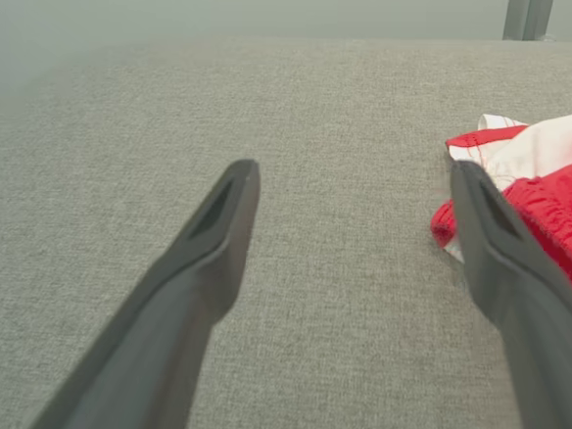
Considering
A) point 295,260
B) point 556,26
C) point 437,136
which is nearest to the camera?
point 295,260

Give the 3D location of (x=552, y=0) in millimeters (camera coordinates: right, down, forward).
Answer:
(406, -323, 651)

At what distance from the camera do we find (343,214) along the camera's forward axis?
0.823 feet

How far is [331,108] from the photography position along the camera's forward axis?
328 millimetres

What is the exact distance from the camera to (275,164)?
28.8 cm

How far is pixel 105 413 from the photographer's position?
63mm

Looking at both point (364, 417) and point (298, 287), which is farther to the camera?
point (298, 287)

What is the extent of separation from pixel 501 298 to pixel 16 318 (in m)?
0.223

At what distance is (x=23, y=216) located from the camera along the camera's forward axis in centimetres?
28.5

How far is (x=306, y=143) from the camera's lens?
0.984 feet

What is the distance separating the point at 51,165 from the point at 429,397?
26.5 centimetres

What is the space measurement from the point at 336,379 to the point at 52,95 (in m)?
0.345

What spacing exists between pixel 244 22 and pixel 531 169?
64.4cm

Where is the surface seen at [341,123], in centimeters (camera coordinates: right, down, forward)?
(3.7, -6.0, 31.1)

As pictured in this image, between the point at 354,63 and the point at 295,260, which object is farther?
the point at 354,63

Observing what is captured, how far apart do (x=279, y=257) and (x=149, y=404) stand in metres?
0.171

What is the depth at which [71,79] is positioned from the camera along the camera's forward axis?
0.429 meters

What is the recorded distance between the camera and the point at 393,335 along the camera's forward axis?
20.2cm

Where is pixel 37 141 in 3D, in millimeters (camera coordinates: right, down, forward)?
(-173, -52, 349)

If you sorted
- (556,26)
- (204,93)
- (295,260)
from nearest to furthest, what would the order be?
(295,260) < (204,93) < (556,26)

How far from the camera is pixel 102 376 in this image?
0.066m

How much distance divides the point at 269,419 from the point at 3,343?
12.4cm

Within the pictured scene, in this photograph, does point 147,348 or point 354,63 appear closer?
point 147,348
